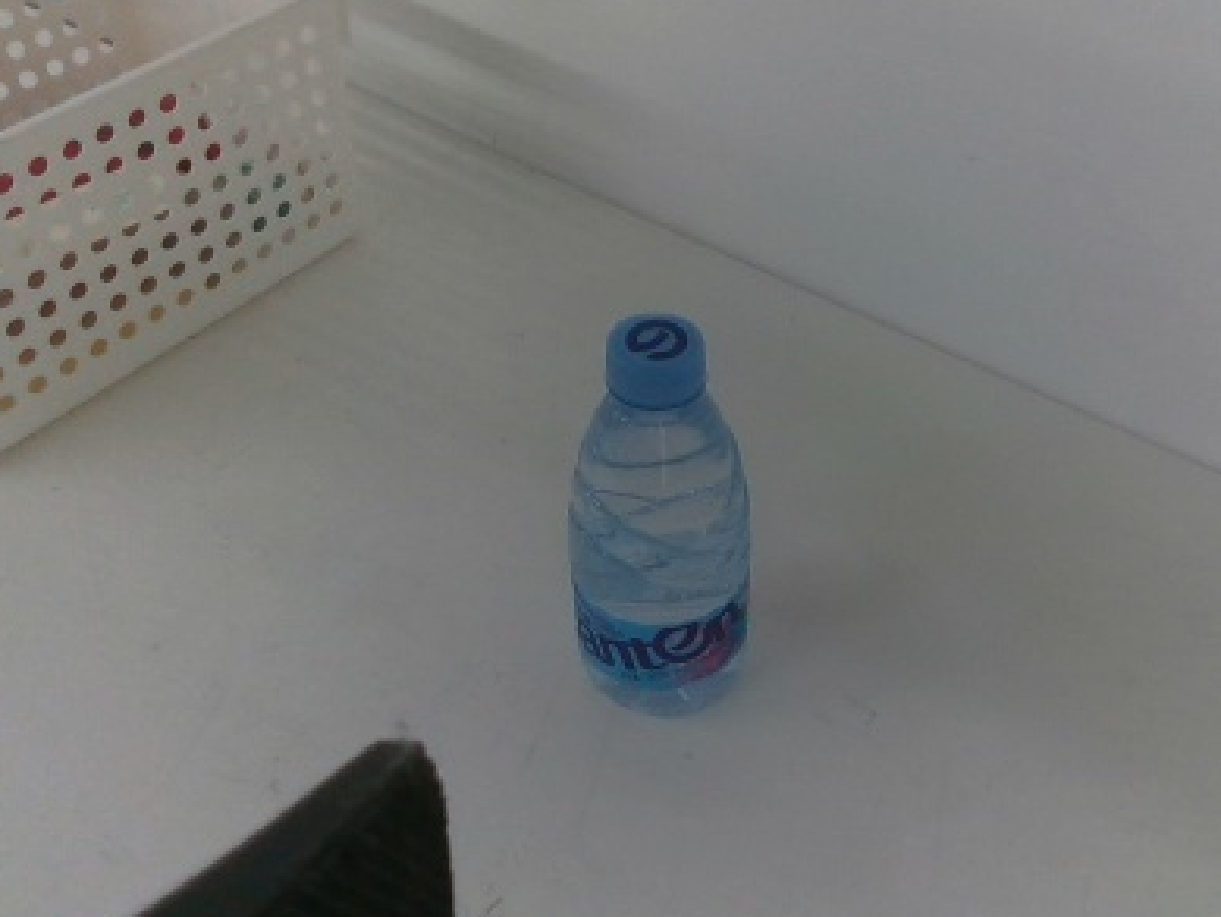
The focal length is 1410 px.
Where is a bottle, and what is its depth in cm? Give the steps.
Position in the image: (657, 519)
Endpoints: (569, 513), (748, 513)
Apparent size = 748 − 569 = 179 px
Physical size ≈ 6.2 cm
Distance from the camera = focal length × physical size / apparent size = 1410 × 6.2 / 179 = 48.8 cm
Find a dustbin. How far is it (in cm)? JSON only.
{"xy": [73, 161], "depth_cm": 56.4}
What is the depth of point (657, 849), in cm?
50.2
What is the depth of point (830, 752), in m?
0.54
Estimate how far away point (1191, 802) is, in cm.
53.2
